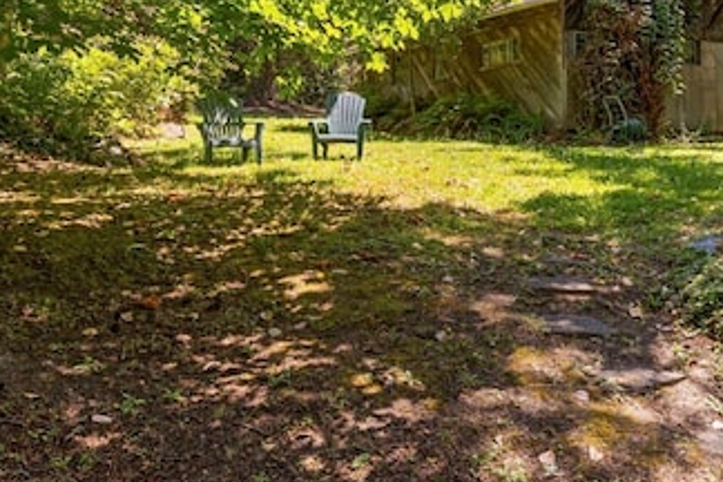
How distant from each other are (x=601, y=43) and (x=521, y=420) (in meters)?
11.7

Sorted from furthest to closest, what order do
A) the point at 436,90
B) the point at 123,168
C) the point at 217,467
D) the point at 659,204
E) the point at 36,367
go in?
the point at 436,90 → the point at 123,168 → the point at 659,204 → the point at 36,367 → the point at 217,467

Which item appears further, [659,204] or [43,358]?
[659,204]

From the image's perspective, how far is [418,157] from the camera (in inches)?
399

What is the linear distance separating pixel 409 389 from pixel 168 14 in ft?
10.3

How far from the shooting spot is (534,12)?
13976 millimetres

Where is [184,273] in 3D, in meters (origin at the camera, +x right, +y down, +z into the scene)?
(-1.05, 0.17, 4.57)

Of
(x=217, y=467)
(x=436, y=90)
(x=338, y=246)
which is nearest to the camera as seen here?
(x=217, y=467)

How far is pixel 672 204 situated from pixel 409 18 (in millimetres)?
2890

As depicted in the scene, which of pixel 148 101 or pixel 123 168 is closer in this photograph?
pixel 123 168

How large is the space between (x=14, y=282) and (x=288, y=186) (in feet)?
11.8

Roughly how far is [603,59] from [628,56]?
19.8 inches

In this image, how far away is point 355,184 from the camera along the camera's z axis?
7651 mm

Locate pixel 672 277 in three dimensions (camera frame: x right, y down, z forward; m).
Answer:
(1.89, 0.23, 4.19)

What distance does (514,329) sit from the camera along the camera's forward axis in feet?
11.9

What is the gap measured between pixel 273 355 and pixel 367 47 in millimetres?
3758

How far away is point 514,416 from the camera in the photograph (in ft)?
9.36

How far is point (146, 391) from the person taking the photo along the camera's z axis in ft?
10.2

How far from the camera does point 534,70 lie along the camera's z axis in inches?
558

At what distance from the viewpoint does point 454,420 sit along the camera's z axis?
2.83 metres

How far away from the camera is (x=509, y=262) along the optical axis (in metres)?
4.73

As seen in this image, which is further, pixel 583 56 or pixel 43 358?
pixel 583 56

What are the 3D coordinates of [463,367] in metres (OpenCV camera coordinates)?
(0.47, 0.55, 3.25)
